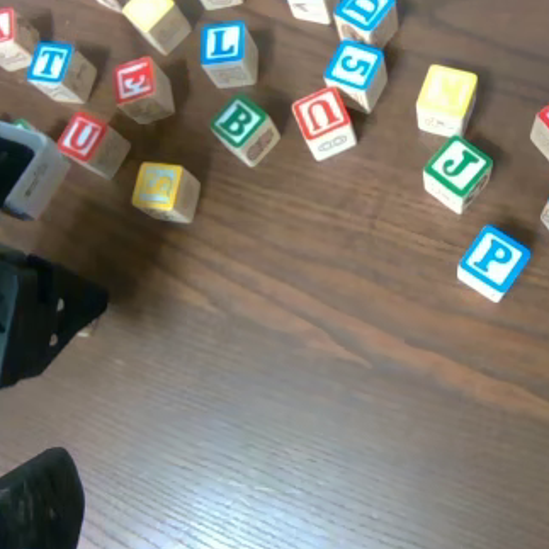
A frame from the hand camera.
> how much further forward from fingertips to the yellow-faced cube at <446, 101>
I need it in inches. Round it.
11 in forward.
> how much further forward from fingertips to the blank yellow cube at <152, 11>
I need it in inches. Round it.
14 in forward.
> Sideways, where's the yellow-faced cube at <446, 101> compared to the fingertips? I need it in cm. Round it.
It comes to 6 cm right.
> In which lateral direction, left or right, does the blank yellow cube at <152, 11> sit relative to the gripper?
I'd say left.
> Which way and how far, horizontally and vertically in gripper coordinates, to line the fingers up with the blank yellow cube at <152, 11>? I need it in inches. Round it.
Move 5 in left and 3 in up.
